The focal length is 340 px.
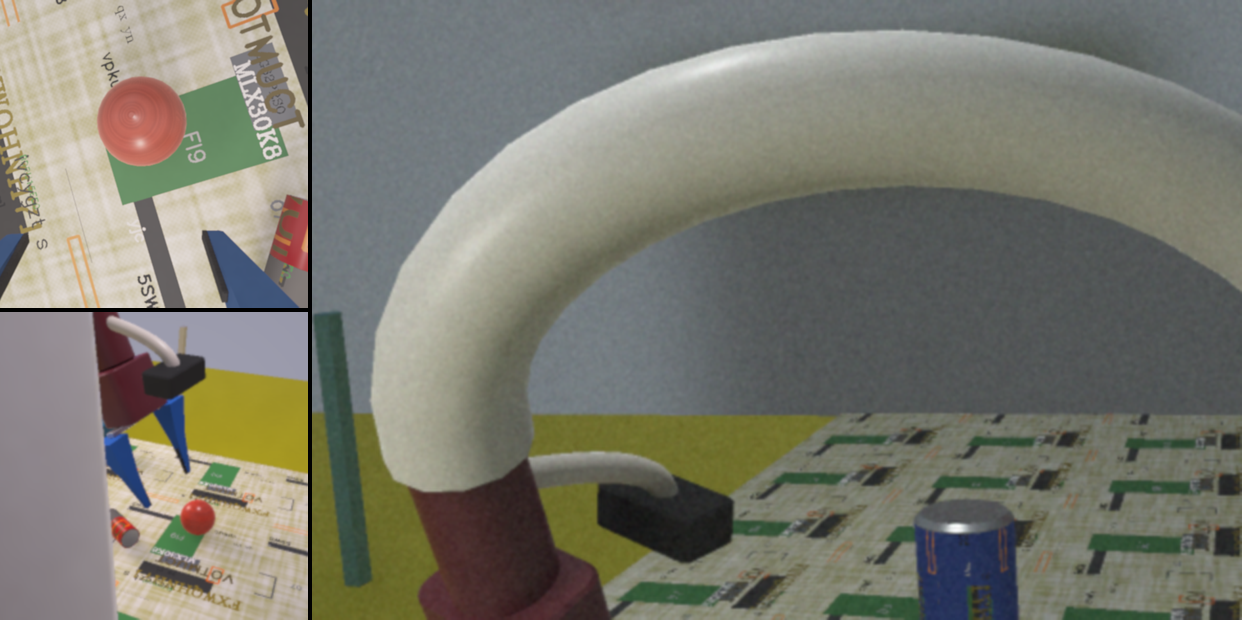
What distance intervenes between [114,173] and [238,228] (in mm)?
72

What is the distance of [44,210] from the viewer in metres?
0.194

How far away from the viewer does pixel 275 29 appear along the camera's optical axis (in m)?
0.177

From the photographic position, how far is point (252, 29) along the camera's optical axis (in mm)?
179

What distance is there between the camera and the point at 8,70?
0.661 feet

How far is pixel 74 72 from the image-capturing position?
0.194m

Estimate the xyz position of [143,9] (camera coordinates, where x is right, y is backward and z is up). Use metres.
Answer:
(-0.006, -0.189, 0.080)

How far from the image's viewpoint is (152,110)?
144 mm

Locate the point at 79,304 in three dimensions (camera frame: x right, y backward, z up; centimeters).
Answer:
(-4.1, -18.8, -8.4)

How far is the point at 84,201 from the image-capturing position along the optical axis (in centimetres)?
19.0

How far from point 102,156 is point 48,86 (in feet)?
0.173

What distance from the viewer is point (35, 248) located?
19.4 cm

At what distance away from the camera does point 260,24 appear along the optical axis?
0.178 m

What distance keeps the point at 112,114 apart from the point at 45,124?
6.6 centimetres

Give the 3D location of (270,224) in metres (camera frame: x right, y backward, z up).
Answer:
(0.058, -0.174, -0.035)
